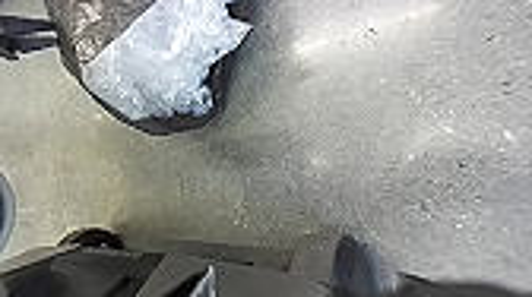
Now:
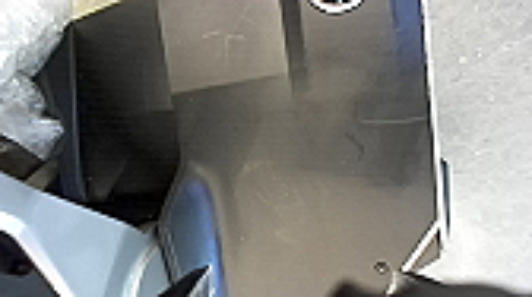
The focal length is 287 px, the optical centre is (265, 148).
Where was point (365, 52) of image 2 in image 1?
out of view
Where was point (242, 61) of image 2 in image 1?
out of view
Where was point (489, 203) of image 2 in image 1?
out of view
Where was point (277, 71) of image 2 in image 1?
out of view
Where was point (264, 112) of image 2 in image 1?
out of view
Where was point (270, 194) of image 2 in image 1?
out of view
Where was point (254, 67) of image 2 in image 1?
out of view
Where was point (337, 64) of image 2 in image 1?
out of view
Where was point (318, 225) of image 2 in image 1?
out of view
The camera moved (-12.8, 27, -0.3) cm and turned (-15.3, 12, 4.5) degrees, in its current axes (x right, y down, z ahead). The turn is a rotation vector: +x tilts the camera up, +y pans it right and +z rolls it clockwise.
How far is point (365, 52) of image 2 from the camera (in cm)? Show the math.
Same point in image 1: out of view, so can't triangulate
Depth by eye: about 21.2 cm
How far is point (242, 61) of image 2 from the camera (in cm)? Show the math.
Same point in image 1: out of view, so can't triangulate
Depth by eye: about 25.1 cm
